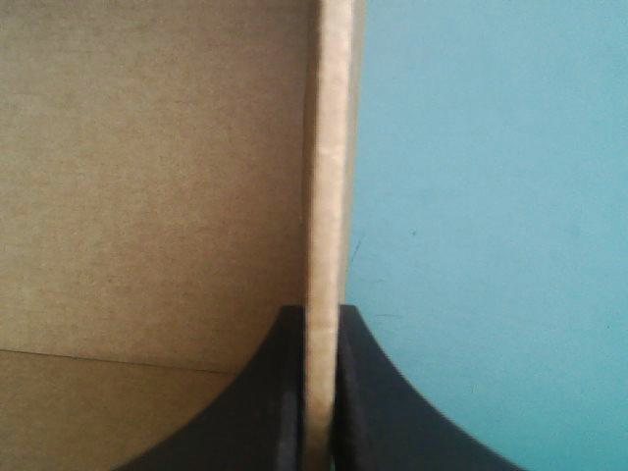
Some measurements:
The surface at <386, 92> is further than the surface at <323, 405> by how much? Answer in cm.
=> 22.0
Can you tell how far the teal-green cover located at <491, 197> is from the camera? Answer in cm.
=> 31.0
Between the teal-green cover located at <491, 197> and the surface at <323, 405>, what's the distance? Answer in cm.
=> 25.3
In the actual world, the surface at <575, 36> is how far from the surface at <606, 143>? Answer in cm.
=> 7.3
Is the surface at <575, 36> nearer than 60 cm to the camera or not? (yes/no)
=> Yes
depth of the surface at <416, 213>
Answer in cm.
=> 30.5
